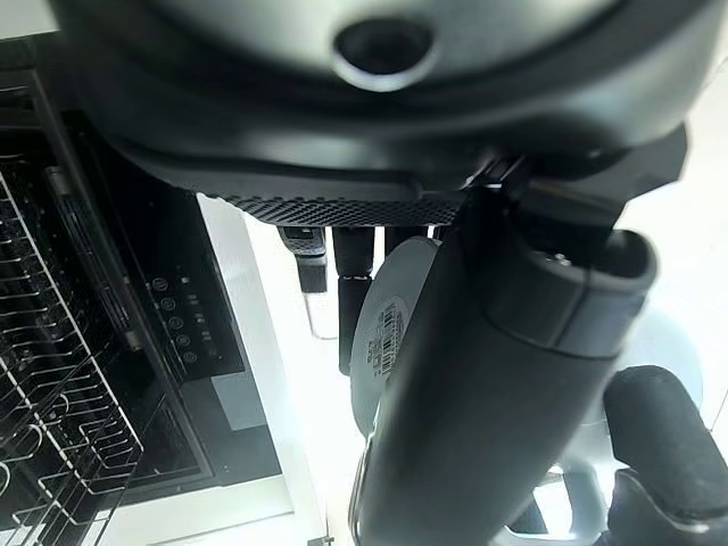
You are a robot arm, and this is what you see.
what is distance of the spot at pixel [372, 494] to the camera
Depth: 3.2 in.

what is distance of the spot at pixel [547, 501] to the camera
Depth: 4.0 in.

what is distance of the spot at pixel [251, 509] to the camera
Depth: 21.1 in.

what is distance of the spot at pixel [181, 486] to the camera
Depth: 19.9 in.

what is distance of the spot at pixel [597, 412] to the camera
Depth: 3.9 in.

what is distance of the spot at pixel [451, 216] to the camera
Depth: 4.0 in.

